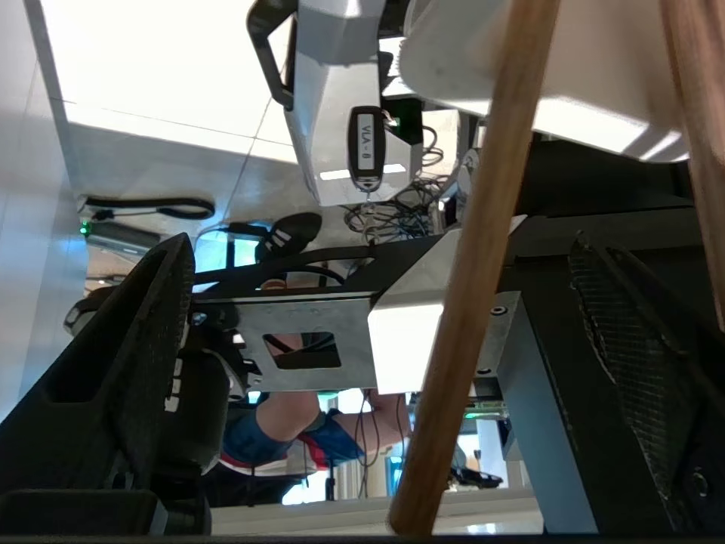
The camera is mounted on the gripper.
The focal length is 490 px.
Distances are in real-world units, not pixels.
What's the spatial distance between pixel x=344, y=295 and pixel x=530, y=306?
Answer: around 11.6 centimetres
How far into the scene is pixel x=414, y=320, counting from the camera?
Answer: around 32.3 centimetres
How far away does pixel x=530, y=306 sit from the point where this was shot?
Answer: around 30.6 centimetres
Pixel x=344, y=295 closer than pixel x=114, y=99?
Answer: yes
Guess how far pixel x=135, y=243 is from the lens.
Answer: around 129.9 centimetres
Work out which of pixel x=140, y=194 and pixel x=660, y=210 is closer to the camera.
Answer: pixel x=660, y=210
what's the real distance pixel x=140, y=194 to pixel x=414, y=320
Answer: around 108.0 centimetres
